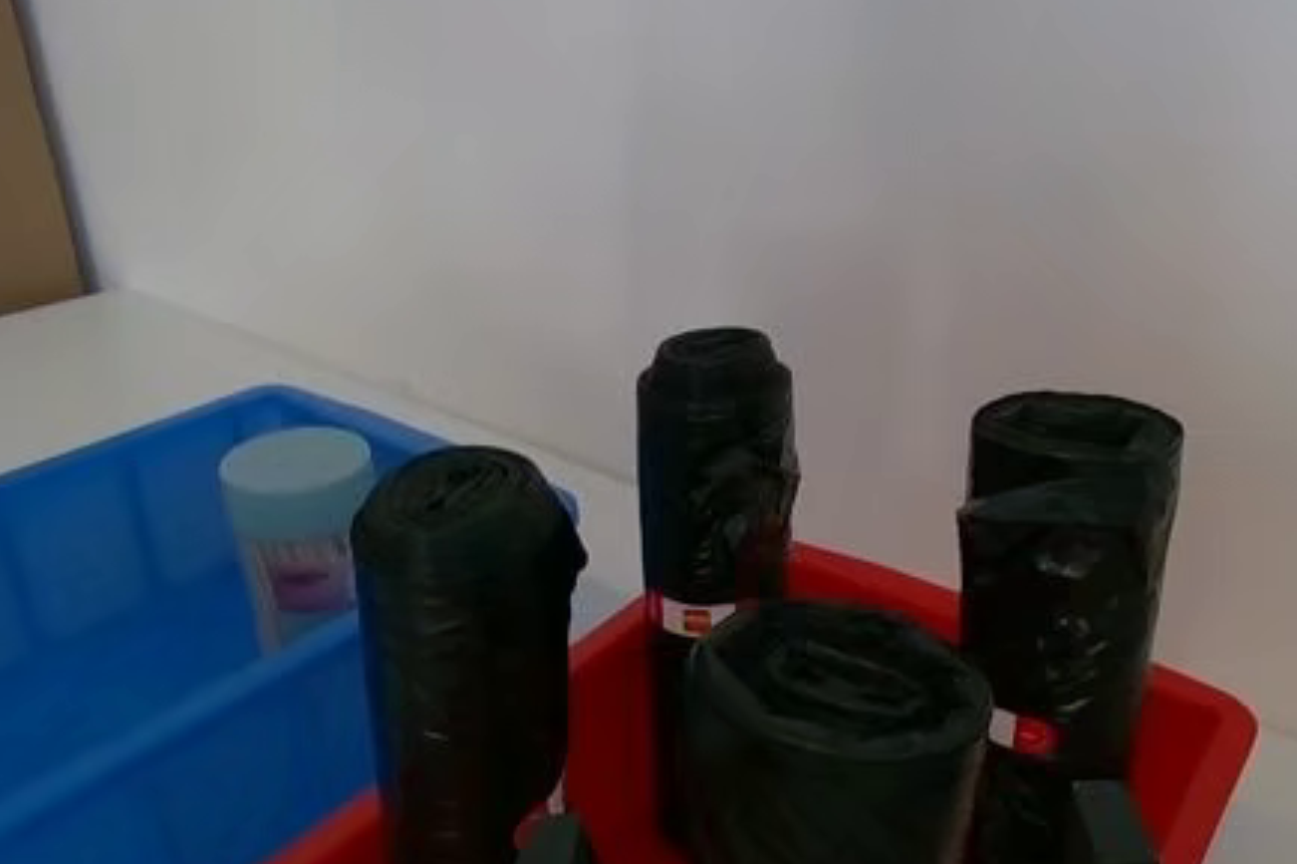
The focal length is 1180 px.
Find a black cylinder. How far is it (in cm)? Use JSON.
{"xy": [838, 721], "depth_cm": 17.4}
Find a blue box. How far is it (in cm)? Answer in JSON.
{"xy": [7, 742], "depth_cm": 39.6}
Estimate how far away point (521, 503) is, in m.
0.220
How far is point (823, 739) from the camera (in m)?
0.169
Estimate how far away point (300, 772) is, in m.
0.341
